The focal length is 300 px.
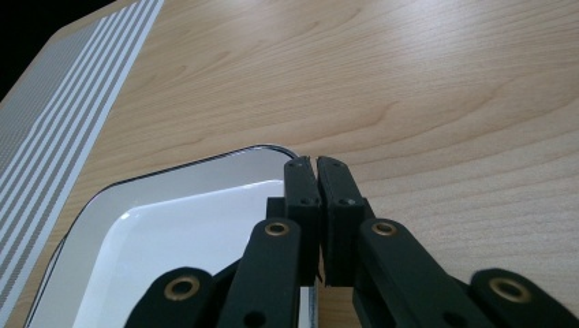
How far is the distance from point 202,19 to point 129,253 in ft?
0.831

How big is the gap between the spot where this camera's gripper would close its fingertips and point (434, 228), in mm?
59

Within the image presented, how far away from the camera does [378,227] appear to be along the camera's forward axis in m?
0.073

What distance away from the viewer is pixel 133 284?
174mm

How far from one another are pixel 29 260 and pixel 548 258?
33.0 cm

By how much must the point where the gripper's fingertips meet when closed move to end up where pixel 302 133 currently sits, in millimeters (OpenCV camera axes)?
(0, -25, 70)

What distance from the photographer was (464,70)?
158 mm

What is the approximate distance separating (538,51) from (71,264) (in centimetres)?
29.1

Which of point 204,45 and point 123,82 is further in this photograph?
point 123,82

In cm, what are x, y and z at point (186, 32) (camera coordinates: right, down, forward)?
(-11.2, -14.4, 32.4)

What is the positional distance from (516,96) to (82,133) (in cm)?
36.2

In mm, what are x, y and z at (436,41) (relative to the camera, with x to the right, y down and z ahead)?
(87, -72, 175)

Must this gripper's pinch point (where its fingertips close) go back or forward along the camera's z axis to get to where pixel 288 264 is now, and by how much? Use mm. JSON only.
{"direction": "back", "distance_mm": 54}

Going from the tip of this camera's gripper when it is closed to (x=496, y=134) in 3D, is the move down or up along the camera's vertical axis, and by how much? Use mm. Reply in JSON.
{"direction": "up", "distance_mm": 20}

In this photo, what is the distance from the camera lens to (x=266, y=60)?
23.6 centimetres

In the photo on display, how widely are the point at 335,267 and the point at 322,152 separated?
0.098 meters

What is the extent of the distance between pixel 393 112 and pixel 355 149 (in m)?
0.030

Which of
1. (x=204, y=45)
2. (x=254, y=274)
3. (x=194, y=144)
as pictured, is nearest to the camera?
(x=254, y=274)

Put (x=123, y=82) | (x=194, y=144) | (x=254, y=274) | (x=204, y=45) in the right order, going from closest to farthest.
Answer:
1. (x=254, y=274)
2. (x=194, y=144)
3. (x=204, y=45)
4. (x=123, y=82)

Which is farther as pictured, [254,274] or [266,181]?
[266,181]

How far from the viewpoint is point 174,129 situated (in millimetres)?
241

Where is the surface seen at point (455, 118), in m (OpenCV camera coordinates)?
(0.082, -0.023, 0.146)

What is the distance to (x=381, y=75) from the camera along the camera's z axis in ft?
0.588

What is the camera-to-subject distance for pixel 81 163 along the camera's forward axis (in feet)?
0.910

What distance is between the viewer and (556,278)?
0.337 ft

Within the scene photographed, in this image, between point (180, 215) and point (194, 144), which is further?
point (194, 144)

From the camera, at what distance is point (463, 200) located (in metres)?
0.127
